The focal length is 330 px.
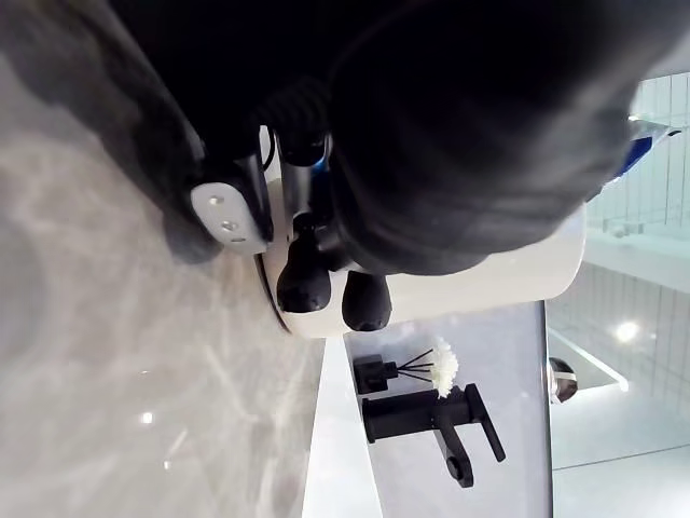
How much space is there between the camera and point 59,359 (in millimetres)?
65

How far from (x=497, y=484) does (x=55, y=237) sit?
0.686 m

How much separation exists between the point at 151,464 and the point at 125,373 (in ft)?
0.085

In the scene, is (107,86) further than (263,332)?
No

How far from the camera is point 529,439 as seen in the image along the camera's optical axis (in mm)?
540

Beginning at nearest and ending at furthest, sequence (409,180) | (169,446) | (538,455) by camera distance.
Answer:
(409,180) → (169,446) → (538,455)

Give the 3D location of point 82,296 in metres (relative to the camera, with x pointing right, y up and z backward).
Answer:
(-0.059, -0.005, -0.071)

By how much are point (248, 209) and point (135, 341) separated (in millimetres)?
46

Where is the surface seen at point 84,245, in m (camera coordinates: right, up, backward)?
(-0.059, 0.006, -0.071)

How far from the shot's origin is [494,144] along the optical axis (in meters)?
0.052

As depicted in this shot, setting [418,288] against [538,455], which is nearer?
[418,288]

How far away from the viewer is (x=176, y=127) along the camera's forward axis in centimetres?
10.3

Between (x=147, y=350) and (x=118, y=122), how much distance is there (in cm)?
5.9

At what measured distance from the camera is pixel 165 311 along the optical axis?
0.095 metres

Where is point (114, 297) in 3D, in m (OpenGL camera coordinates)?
(-0.058, -0.006, -0.079)

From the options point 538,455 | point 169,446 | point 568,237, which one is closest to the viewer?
point 169,446

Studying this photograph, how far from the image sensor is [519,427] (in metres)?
0.533

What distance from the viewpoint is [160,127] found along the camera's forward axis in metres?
0.096

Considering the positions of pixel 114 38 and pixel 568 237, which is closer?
pixel 114 38

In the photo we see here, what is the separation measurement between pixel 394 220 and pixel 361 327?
2.05 inches

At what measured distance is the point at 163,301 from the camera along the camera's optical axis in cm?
9.5

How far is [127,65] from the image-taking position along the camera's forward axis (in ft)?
0.280

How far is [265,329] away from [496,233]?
12.0 centimetres
